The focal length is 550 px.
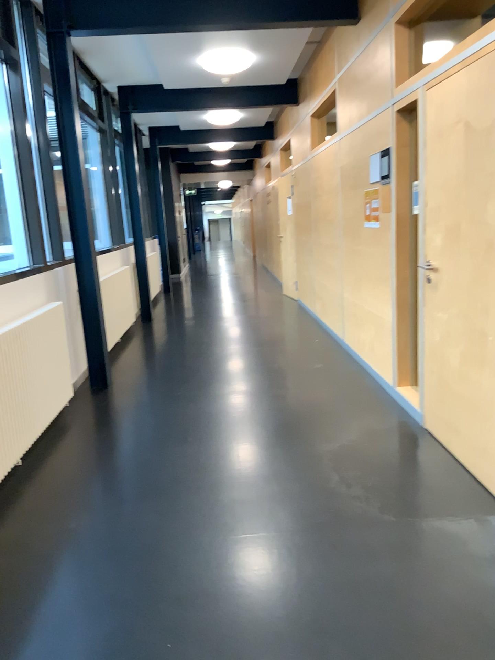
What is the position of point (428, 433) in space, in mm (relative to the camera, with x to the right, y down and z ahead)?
(1118, 680, 3373)

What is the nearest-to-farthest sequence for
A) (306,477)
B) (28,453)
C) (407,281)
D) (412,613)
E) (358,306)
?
(412,613) < (306,477) < (28,453) < (407,281) < (358,306)

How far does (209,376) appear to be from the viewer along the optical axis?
15.8 ft

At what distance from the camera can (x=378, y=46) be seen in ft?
12.3

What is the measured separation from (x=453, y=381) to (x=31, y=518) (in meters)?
2.29

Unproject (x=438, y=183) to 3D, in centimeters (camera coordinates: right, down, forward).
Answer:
(101, -73, 288)

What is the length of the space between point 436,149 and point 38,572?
9.03 feet

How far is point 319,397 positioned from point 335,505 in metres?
1.56

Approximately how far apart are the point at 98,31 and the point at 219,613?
4.09 meters

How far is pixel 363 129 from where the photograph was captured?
4133 millimetres

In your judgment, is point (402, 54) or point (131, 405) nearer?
point (402, 54)

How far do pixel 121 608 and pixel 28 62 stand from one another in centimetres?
375

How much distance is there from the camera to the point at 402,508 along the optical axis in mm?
2568

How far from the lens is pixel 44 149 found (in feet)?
14.0

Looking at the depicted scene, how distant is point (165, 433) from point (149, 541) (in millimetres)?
1257

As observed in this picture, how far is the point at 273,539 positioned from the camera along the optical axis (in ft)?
7.82

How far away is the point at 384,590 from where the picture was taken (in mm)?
2016

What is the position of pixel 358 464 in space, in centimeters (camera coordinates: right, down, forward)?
(62, 78, 304)

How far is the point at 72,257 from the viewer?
15.2 feet

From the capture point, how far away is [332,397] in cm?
414

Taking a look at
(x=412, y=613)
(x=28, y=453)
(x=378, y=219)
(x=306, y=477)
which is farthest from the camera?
(x=378, y=219)

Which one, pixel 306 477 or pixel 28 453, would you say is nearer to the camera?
pixel 306 477

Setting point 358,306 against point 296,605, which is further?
point 358,306
